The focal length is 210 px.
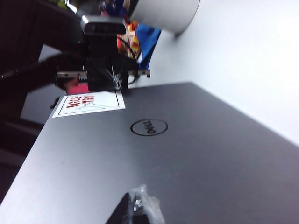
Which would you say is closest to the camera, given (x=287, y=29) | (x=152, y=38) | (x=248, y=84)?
(x=287, y=29)

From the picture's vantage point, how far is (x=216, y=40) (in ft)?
1.168

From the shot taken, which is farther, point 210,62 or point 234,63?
point 210,62

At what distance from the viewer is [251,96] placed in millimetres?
262

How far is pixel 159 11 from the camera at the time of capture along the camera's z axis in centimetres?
40.8

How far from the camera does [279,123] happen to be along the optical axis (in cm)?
21.8

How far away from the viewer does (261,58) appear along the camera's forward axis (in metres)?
0.262

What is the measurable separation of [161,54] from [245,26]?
28.8 centimetres

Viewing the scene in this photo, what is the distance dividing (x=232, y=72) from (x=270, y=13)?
8.4cm

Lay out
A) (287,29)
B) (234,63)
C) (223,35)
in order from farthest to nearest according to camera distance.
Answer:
(223,35)
(234,63)
(287,29)

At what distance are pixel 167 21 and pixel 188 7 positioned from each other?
48mm

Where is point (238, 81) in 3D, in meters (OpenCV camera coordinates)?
(0.117, -0.040, 0.288)

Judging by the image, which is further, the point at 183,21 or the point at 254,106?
the point at 183,21

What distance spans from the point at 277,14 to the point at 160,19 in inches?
8.90

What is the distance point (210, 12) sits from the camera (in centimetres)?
38.9

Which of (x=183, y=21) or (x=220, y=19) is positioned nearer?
(x=220, y=19)

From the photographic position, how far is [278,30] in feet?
0.813

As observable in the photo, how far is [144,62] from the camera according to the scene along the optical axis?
648 mm

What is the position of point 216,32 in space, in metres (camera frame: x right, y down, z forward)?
(0.108, -0.134, 0.361)

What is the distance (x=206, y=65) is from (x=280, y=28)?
5.24 inches

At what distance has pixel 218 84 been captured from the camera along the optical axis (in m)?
0.323

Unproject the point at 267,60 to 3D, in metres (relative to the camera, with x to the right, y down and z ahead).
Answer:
(0.138, -0.061, 0.254)

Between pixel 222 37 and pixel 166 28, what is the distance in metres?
0.149
